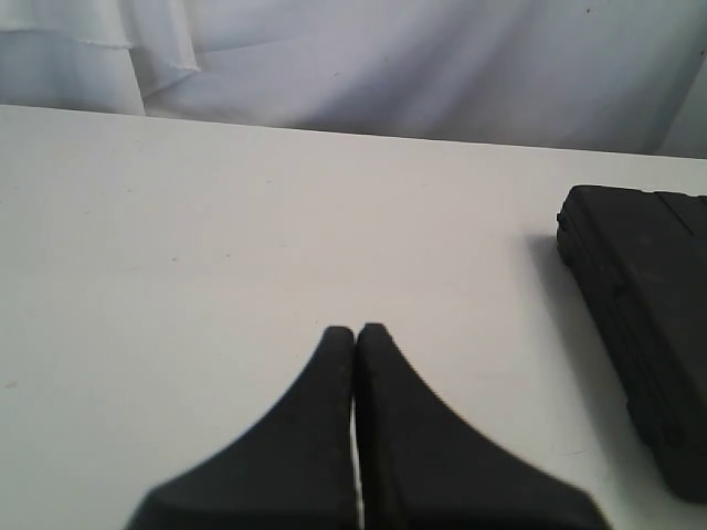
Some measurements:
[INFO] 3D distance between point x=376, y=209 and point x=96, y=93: 50.5 cm
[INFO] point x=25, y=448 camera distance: 29.8 cm
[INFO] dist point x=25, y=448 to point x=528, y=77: 77.4 cm
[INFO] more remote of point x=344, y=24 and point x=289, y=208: point x=344, y=24
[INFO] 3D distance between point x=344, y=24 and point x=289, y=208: 37.2 cm
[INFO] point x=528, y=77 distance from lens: 82.2 cm
